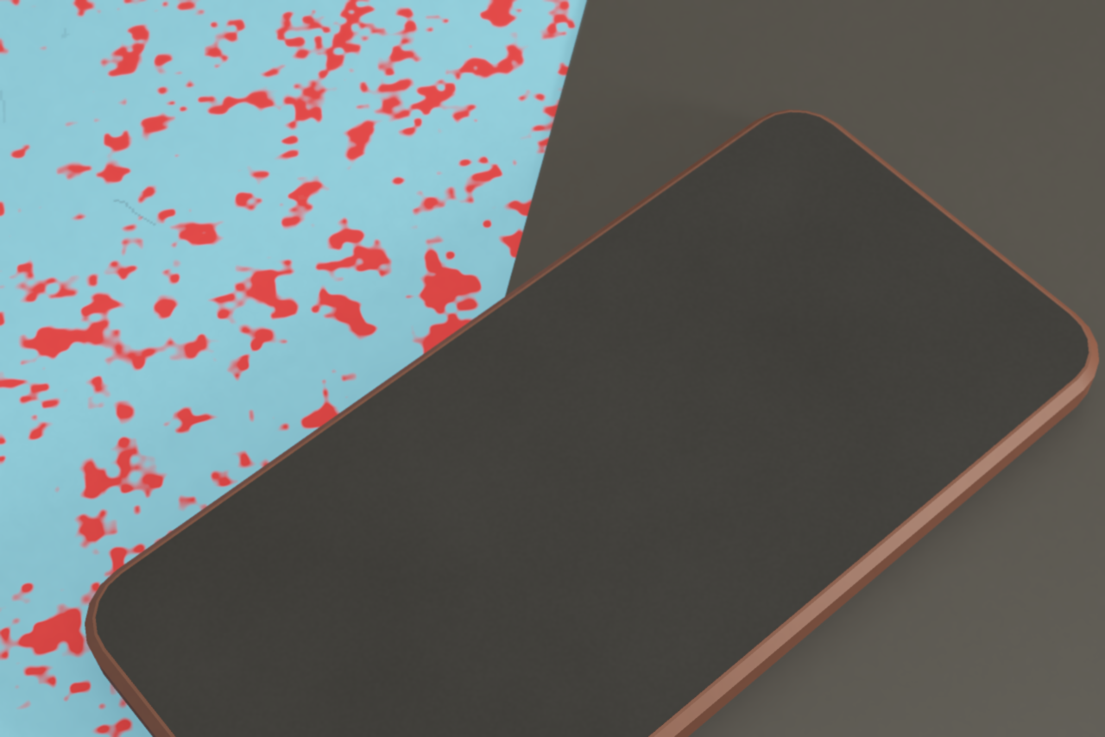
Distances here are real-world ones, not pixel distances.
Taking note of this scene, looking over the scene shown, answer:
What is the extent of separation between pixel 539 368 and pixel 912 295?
0.06 meters

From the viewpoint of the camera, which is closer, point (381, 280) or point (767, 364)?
point (767, 364)

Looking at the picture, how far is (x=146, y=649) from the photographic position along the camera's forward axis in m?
0.27

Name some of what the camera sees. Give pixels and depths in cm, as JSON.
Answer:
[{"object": "phone", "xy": [614, 471], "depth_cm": 28.6}]

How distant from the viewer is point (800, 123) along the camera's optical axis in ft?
1.06

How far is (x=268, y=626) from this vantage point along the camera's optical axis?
10.74 inches

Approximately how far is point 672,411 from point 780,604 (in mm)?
37

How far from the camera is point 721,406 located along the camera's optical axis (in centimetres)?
29.2

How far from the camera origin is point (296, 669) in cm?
26.9

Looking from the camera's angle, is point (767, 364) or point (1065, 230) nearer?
point (767, 364)

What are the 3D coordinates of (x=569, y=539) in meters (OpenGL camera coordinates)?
(0.003, -0.026, -0.280)

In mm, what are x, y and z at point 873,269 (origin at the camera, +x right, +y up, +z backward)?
(53, 16, -307)

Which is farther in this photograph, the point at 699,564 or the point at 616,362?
the point at 616,362

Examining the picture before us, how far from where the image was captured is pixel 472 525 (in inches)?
11.08

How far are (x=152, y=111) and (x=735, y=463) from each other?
0.429ft

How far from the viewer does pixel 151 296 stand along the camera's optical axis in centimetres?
31.7

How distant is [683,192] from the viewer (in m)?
0.32

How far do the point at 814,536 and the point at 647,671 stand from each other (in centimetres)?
3.4
